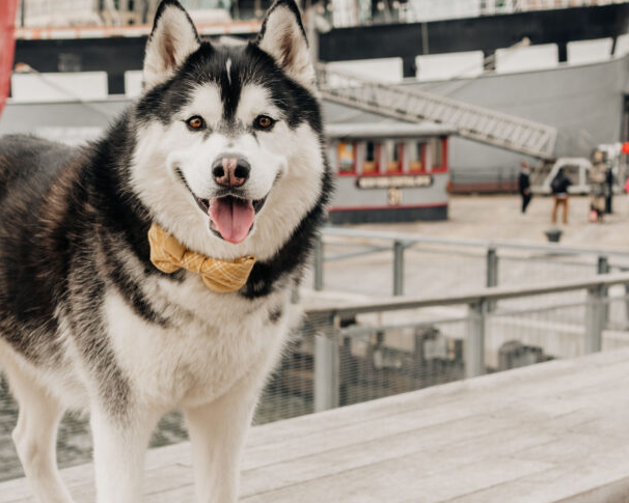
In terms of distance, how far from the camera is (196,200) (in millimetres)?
2054

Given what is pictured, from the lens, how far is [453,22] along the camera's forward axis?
128 feet

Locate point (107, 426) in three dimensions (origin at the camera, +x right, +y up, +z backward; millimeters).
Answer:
(-430, -365, -2169)

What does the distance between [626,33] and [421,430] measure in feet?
118

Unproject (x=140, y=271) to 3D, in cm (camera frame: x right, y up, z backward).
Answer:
(-36, -4, -218)

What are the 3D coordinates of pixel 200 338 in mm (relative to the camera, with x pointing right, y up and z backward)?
(-233, -178, -2154)

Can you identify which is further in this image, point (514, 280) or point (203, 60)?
point (514, 280)

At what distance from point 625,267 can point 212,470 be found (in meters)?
7.33

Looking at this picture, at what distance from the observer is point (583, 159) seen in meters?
34.3

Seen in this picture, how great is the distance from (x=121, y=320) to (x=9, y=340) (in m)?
0.46

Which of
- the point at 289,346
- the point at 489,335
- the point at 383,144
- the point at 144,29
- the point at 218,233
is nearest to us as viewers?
the point at 218,233

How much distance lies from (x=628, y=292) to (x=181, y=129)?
22.4 ft

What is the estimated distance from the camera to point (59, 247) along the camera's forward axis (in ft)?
7.73

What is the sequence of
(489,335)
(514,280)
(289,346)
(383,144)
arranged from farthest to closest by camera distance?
(383,144)
(514,280)
(489,335)
(289,346)

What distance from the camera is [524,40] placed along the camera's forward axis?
38226 millimetres

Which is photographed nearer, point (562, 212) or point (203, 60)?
point (203, 60)

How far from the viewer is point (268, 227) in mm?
2150

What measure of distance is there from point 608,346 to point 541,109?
104ft

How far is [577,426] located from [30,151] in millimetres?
2332

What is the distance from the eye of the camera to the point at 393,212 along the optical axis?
24.0 metres

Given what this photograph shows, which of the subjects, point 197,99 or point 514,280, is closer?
point 197,99

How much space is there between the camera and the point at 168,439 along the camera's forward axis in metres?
9.51

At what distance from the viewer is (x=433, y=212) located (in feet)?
80.6
